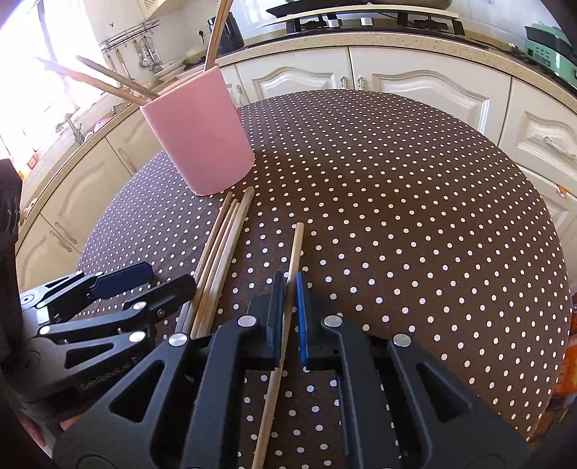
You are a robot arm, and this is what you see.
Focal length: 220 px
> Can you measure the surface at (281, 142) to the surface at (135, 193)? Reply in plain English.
Straight-line distance, the surface at (281, 142) to the surface at (135, 193): 22.6 cm.
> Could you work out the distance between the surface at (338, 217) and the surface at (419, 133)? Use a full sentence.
The surface at (338, 217) and the surface at (419, 133) are 14.7 cm apart.
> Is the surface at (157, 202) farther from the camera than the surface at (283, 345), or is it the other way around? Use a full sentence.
Between the surface at (157, 202) and the surface at (283, 345), the object deeper in the scene is the surface at (157, 202).
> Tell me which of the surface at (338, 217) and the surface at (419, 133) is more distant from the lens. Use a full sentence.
Comparing the surface at (338, 217) with the surface at (419, 133), the object at greater depth is the surface at (419, 133).
